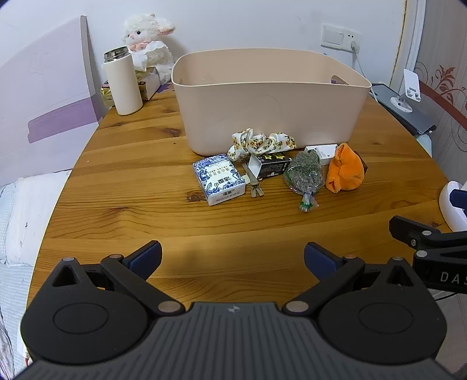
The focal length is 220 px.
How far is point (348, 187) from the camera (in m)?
0.259
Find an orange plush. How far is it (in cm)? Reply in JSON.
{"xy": [346, 173], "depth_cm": 24.9}
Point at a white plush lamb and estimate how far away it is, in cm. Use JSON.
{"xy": [143, 29], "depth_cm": 43.1}
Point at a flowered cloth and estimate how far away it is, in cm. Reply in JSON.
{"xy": [245, 143], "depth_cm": 25.6}
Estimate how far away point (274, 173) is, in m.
0.283
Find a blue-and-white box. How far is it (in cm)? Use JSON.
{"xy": [221, 181], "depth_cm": 25.5}
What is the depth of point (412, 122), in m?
0.508
